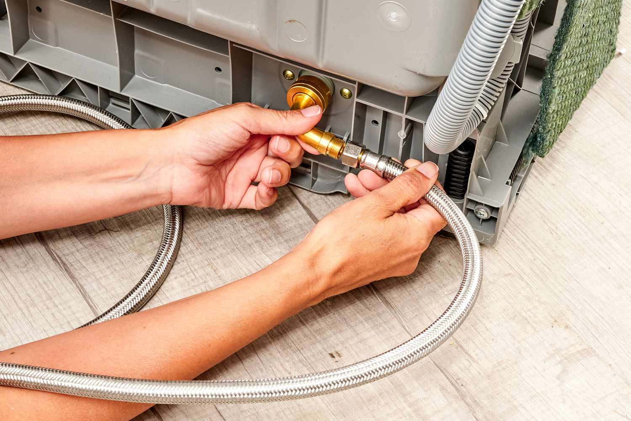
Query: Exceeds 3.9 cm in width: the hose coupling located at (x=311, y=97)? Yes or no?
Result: No
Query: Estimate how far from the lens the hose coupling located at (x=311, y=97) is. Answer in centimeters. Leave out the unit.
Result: 76.9
